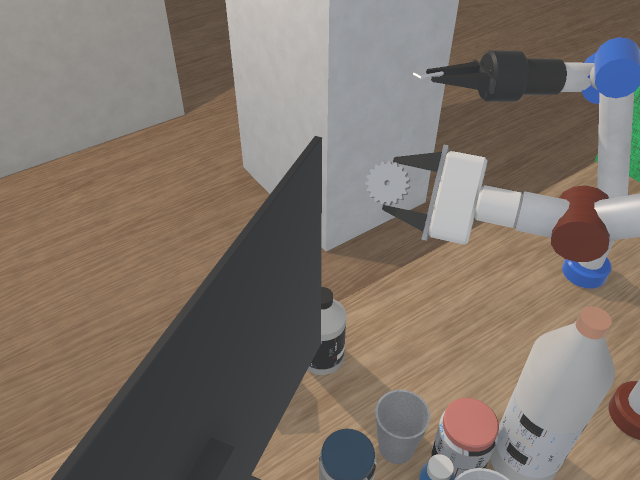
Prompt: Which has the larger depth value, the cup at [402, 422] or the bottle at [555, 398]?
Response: the cup

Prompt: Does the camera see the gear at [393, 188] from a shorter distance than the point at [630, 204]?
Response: no

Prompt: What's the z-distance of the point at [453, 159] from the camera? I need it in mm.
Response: 719 millimetres

